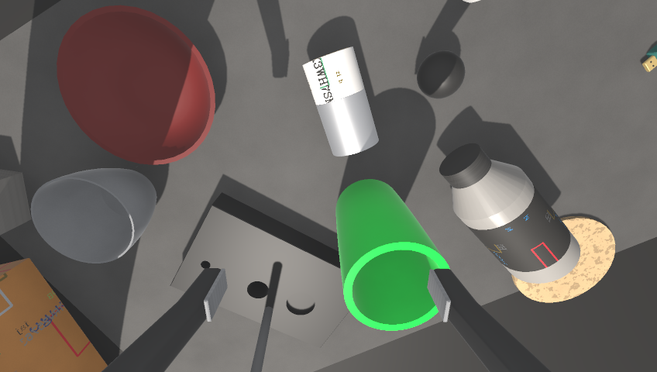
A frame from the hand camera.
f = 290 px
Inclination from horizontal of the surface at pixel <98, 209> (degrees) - 71°
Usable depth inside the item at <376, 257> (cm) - 8.7 cm
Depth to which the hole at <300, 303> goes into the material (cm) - 0.4 cm
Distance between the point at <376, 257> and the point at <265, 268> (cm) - 8.6 cm
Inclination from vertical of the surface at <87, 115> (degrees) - 33°
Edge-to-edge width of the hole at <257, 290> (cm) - 1.7 cm
